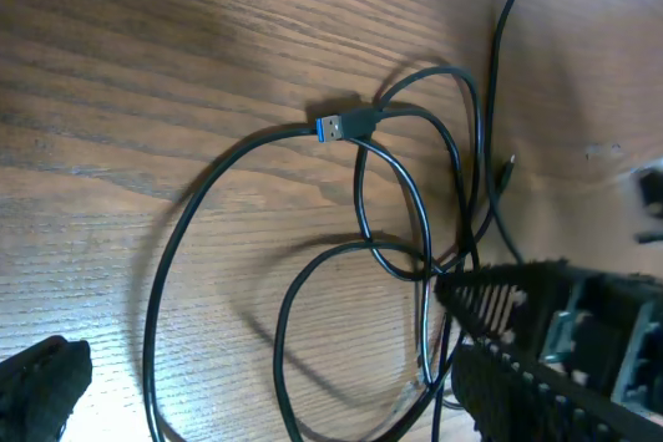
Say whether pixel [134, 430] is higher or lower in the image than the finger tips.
lower

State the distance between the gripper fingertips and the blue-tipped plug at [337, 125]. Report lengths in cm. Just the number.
15.2

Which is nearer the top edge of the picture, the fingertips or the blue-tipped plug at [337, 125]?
the blue-tipped plug at [337, 125]

